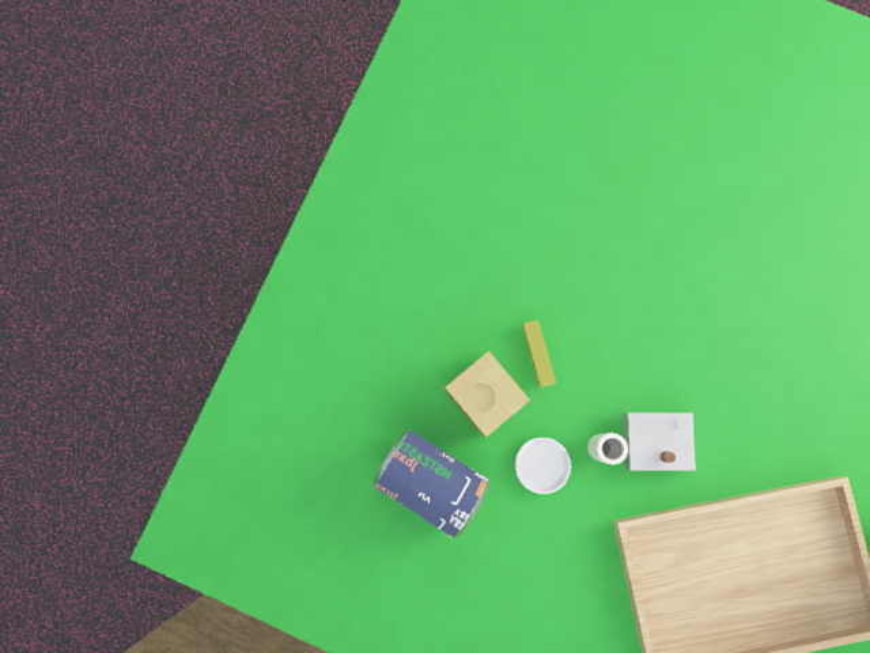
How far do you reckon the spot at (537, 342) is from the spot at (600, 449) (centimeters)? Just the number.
14.2
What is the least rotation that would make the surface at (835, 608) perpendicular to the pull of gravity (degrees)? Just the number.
0
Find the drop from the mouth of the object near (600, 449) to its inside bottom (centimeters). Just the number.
5.4
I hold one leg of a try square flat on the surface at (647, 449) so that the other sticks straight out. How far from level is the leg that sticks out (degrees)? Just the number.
90
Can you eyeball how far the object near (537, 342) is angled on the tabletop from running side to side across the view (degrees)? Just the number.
75
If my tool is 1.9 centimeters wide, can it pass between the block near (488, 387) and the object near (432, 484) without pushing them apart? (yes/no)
yes
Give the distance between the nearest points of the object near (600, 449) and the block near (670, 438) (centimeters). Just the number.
1.2
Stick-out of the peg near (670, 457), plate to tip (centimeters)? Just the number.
1.6
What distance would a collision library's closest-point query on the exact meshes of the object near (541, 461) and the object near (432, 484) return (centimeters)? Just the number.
3.9
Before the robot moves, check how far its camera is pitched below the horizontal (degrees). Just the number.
82
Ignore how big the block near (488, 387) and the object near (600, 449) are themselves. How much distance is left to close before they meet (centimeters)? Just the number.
8.6
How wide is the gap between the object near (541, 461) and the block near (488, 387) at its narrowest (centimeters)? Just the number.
3.7
